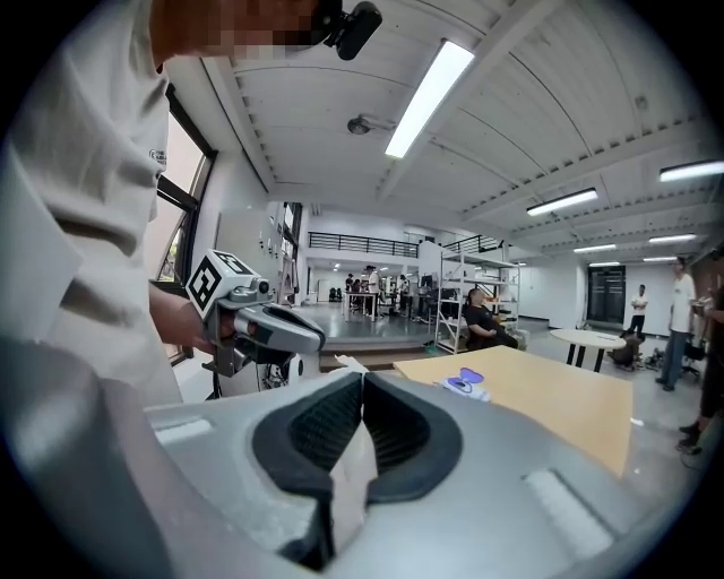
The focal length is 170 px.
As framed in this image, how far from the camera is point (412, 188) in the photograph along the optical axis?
8.750ft

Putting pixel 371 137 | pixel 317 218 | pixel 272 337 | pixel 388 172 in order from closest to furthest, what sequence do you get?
pixel 272 337 → pixel 371 137 → pixel 388 172 → pixel 317 218

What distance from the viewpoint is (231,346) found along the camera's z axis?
0.183m

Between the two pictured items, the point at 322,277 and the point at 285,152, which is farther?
the point at 322,277

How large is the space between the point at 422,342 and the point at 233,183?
4007mm

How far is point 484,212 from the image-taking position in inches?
107.44

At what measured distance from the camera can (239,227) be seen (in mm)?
1366

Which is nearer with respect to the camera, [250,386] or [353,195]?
[250,386]

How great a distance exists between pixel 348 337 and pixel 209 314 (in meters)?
3.184

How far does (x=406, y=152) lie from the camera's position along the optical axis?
146.0 centimetres

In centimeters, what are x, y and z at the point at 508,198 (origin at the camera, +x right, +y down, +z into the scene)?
(246.3, -152.5, 217.8)

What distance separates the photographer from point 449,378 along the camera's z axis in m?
0.646

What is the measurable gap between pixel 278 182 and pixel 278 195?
244mm

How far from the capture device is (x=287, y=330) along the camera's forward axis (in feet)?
0.624

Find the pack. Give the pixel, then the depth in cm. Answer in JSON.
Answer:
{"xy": [464, 387], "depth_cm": 56.8}

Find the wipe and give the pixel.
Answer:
(348, 476)

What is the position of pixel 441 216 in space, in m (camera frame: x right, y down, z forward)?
(1.644, -1.508, 3.262)

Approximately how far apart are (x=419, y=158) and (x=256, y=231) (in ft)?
7.223

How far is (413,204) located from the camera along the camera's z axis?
3105 mm
